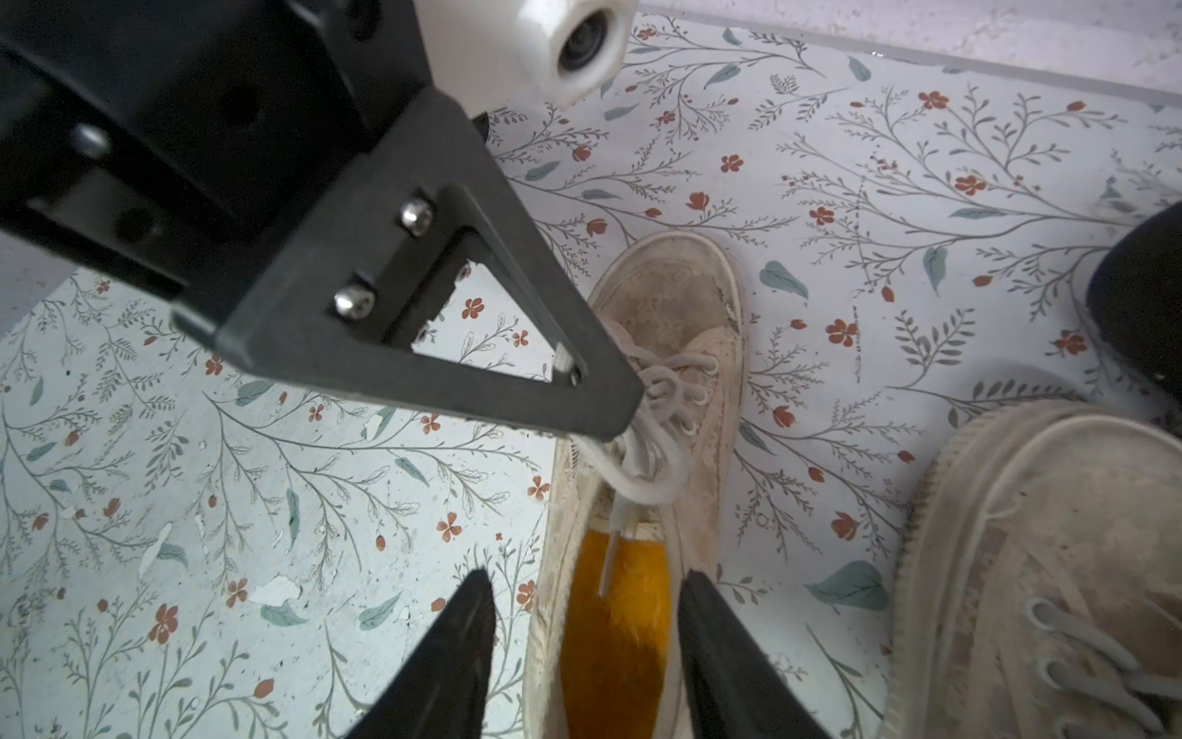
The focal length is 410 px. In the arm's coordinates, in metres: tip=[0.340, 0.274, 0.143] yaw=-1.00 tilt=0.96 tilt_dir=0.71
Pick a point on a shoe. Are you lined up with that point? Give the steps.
Shoe: at (677, 301)
Going straight down, the gripper lands at: (636, 597)
Gap right in the image: about 0.031 m
Gap up in the image: about 0.125 m
Image right, in the arm's axes = (cos(yaw), sin(yaw)) = (cos(-1.00), sin(-1.00)) = (0.540, -0.841)
Image up, in the arm's axes = (-sin(yaw), cos(yaw)) = (0.841, 0.540)
Move = gap right * image right + gap up * image up = 0.031 * (0.540, -0.841) + 0.125 * (0.841, 0.540) = (0.122, 0.041) m
Goal = tip + move = (0.340, 0.274) + (0.122, 0.041) = (0.462, 0.315) m
Length of the move = sqrt(0.122^2 + 0.041^2) = 0.129 m
Lined up (within 0.02 m)? 0.129 >= 0.02, so no
